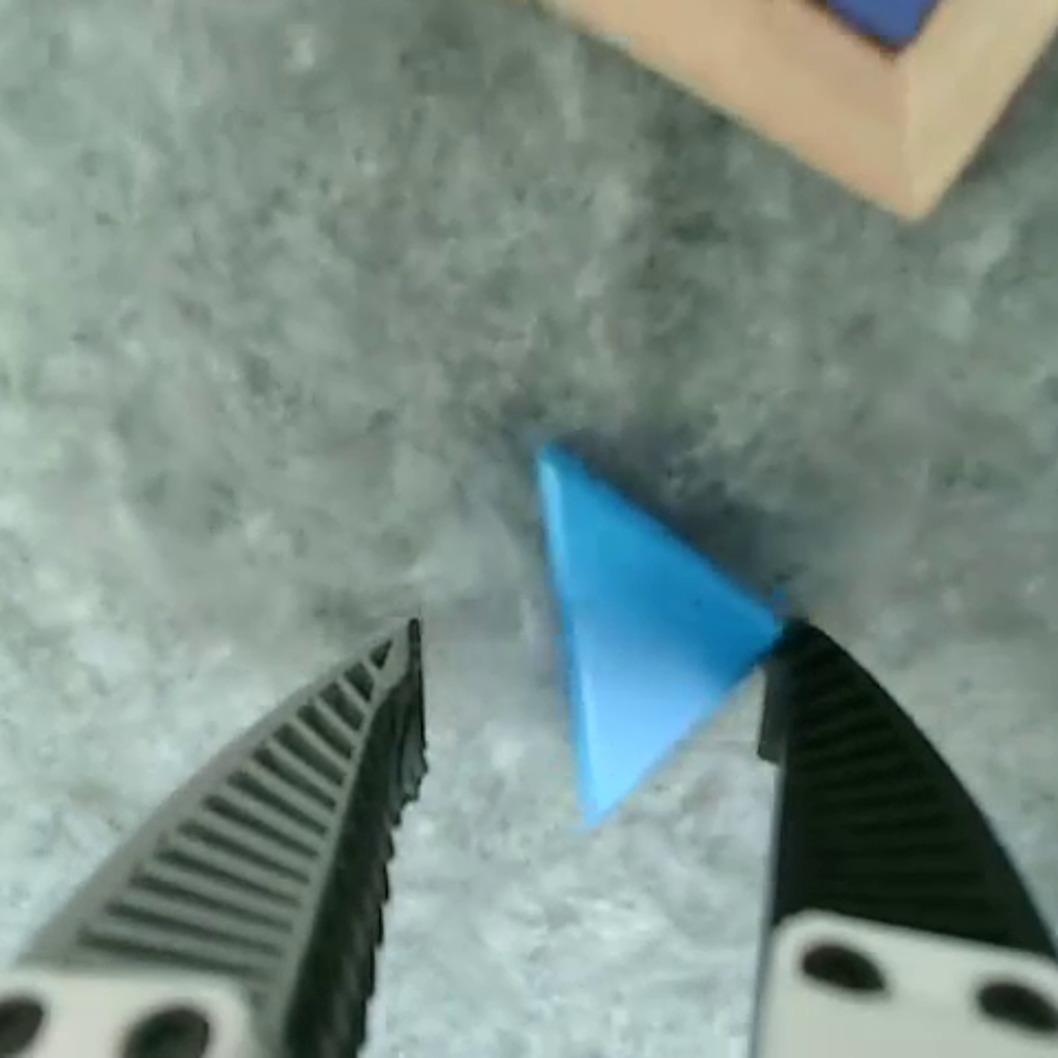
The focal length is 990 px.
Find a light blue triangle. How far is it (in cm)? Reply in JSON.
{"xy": [638, 622], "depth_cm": 11.5}
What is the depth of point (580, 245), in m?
0.104
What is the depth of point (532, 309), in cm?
10.7
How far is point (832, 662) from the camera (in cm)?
11.2
